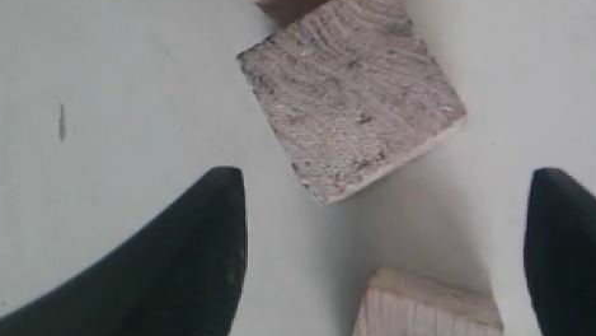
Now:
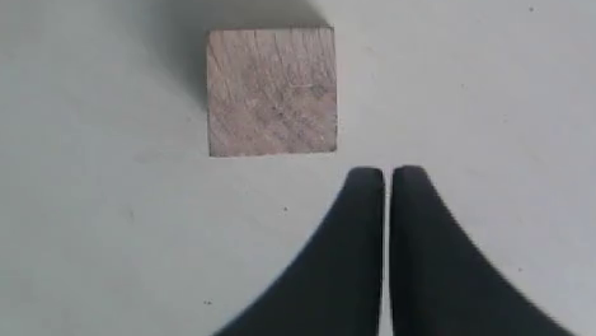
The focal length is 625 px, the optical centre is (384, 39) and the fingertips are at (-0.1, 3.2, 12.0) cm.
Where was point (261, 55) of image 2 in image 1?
[415, 333]
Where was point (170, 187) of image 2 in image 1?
out of view
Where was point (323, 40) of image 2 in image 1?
out of view
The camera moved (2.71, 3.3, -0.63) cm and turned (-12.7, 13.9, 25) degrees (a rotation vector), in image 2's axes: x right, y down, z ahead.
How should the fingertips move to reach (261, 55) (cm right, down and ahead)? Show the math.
Same point in image 1: (415, 333)
Lens distortion: small
Without the rotation = (415, 333) rotated by (12.7, -13.9, -25) degrees = (354, 175)
Disparity in y = 175 − 55 = 120 px
Pixels from centre = 175 − 39 = 136 px
Depth = (focal length × move down − pixels from centre × move ahead) / disparity = (625 × 3.3 − 136 × (-0.63)) / 120 = (2062.5 − (-85.68)) / 120 = 2148.18 / 120 = 17.9 cm
Right of the camera = (x − centre x) × depth / focal length = (261 − 384) × 17.9 / 625 = -3.5 cm
Down from the camera = (y − centre y) × depth / focal length = (55 − 39) × 17.9 / 625 = 0.5 cm
From the fingertips = (right, down, depth) − fingertips = (-3.5, 0.5, 17.9) − (-0.1, 3.2, 12.0) = (-3.4, -2.7, 5.9) cm
Between the fingers? no
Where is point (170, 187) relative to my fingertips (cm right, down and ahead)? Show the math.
Same point in image 1: out of view, so can't triangulate
Estimated depth ≈ 22.7 cm
Right of the camera = (x − centre x) × depth / focal length = (170 − 384) × 22.7 / 625 = -7.8 cm
Down from the camera = (y − centre y) × depth / focal length = (187 − 39) × 22.7 / 625 = 5.4 cm
From the fingertips = (right, down, depth) − fingertips = (-7.8, 5.4, 22.7) − (-0.1, 3.2, 12.0) = (-7.7, 2.2, 10.7) cm
Between the fingers? no
